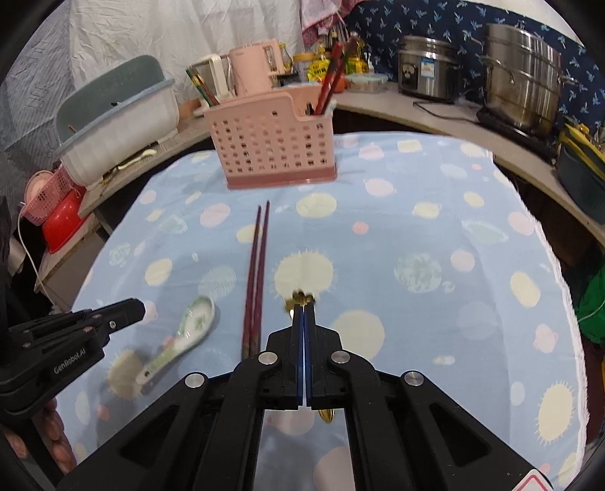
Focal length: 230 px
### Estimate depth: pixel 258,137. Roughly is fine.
301 millimetres

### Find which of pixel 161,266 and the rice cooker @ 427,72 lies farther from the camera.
the rice cooker @ 427,72

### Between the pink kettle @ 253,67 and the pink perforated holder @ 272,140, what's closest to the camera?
the pink perforated holder

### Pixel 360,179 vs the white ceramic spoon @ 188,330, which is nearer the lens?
the white ceramic spoon @ 188,330

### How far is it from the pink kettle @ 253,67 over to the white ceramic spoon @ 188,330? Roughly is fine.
856 millimetres

